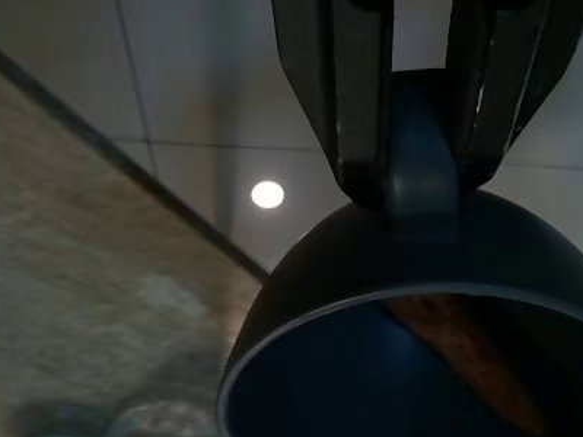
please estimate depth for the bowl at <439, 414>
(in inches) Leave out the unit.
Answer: 6.0
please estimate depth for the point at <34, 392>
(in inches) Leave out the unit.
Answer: 13.4
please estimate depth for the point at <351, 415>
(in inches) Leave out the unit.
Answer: 6.0
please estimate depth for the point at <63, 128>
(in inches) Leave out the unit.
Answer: 8.1
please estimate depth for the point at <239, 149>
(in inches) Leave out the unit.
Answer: 8.8
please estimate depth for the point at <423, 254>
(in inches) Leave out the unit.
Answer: 3.2
